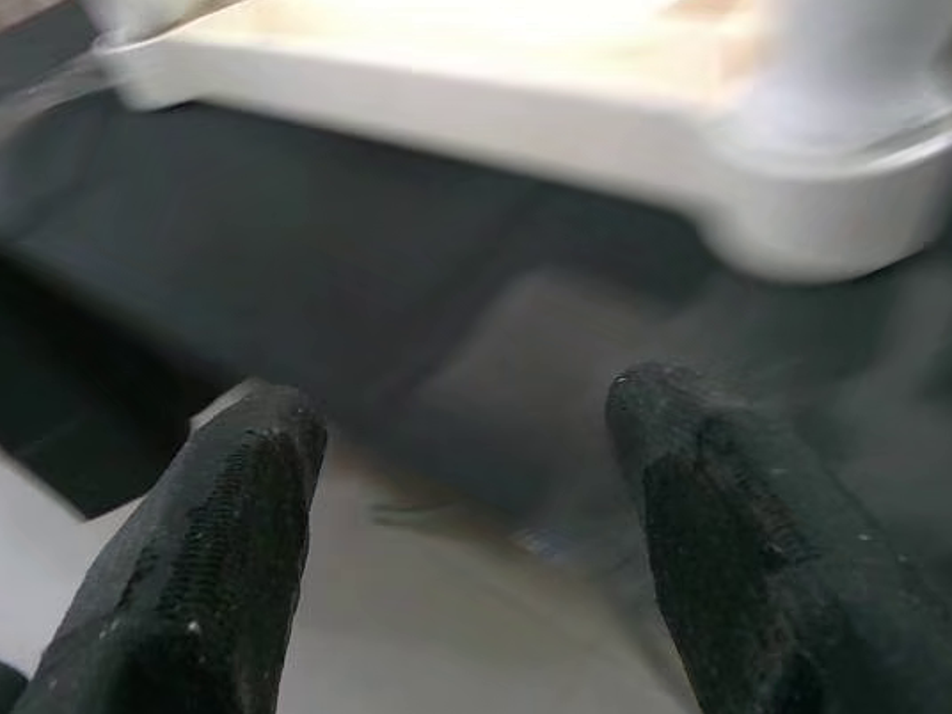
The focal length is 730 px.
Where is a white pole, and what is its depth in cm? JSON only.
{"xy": [860, 2], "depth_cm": 15.2}
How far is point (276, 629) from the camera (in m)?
0.078
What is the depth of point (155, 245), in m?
0.320
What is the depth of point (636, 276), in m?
0.217
